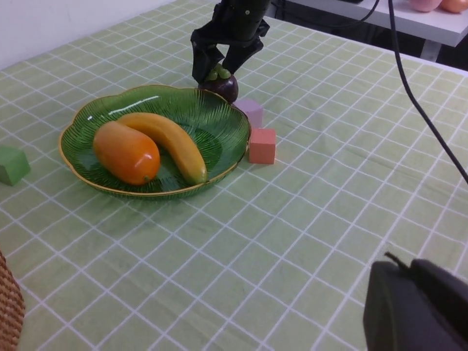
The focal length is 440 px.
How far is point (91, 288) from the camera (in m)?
0.452
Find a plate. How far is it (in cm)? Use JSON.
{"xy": [214, 122], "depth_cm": 64.3}
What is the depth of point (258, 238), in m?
0.508
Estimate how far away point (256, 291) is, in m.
0.457
